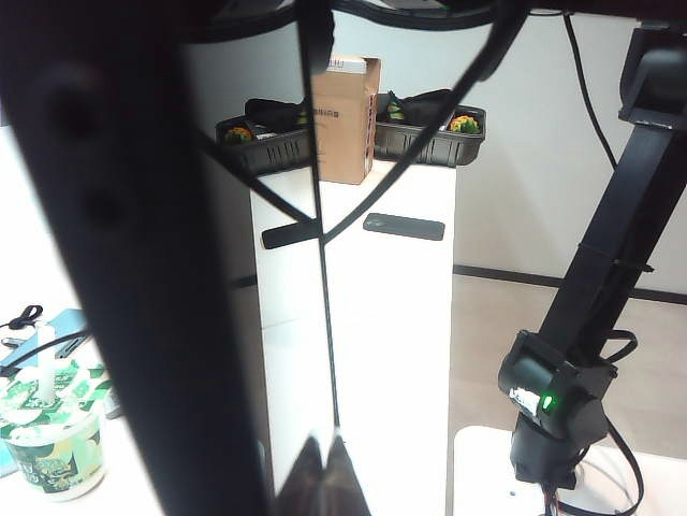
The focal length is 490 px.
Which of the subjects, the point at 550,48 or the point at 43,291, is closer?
the point at 43,291

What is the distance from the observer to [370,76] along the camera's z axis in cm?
121.5

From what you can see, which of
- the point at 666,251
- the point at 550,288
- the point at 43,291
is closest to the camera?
the point at 43,291

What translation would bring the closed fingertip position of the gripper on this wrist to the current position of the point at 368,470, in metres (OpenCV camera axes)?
(0.025, 0.162, 0.368)

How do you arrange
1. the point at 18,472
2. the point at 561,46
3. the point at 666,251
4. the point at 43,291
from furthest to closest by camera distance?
the point at 666,251
the point at 561,46
the point at 43,291
the point at 18,472

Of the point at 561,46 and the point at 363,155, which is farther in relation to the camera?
the point at 561,46

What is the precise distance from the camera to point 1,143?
1301 millimetres

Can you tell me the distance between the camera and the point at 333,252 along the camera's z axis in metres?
0.879

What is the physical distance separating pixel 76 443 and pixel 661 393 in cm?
189.4

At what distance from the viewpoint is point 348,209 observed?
1.094 m

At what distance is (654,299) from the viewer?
2186mm

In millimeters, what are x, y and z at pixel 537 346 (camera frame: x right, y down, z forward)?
(158, 75, 419)

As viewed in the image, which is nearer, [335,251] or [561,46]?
[335,251]

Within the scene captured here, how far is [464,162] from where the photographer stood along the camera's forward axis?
1413 mm

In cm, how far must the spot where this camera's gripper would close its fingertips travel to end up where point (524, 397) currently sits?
36.6

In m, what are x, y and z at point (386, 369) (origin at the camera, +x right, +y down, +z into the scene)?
(0.042, 0.135, 0.596)

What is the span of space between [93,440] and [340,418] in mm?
233

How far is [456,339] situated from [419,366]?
4.416 ft

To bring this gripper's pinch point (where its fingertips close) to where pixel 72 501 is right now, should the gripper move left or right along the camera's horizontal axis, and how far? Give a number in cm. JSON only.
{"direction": "left", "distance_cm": 22.7}

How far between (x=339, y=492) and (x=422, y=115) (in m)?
1.548

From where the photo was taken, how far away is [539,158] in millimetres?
2028

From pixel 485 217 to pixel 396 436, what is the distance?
1810 millimetres

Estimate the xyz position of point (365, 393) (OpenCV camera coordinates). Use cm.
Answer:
(1.5, 15.3, 55.5)

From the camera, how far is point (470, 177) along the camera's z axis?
83.20 inches

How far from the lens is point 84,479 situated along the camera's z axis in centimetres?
40.8

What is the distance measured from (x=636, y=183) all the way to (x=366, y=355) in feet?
1.205

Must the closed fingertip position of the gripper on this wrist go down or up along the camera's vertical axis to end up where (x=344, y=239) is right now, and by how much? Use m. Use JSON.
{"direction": "up", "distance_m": 0.077}
